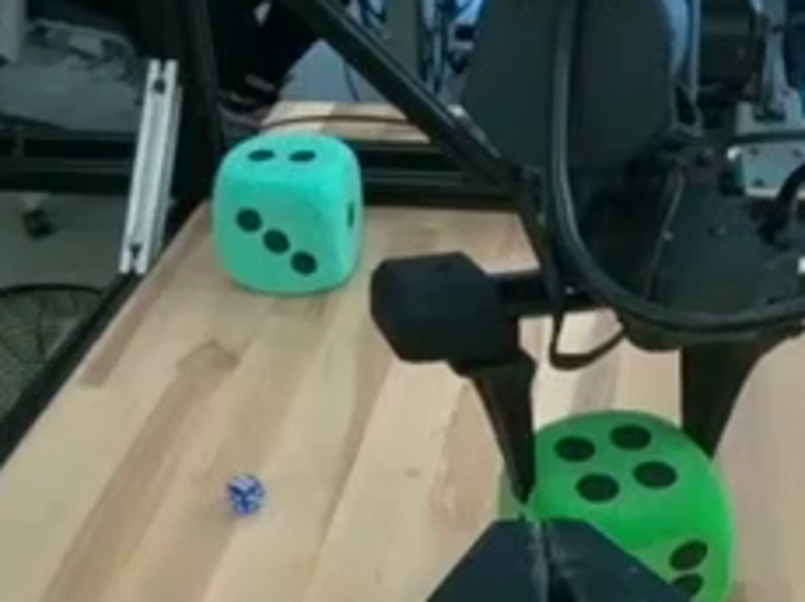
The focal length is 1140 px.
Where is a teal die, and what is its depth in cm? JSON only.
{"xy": [288, 183], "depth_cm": 69.6}
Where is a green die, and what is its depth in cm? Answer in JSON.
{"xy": [631, 481], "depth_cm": 45.1}
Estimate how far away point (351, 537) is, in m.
0.551
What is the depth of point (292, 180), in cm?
69.6
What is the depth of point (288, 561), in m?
0.539
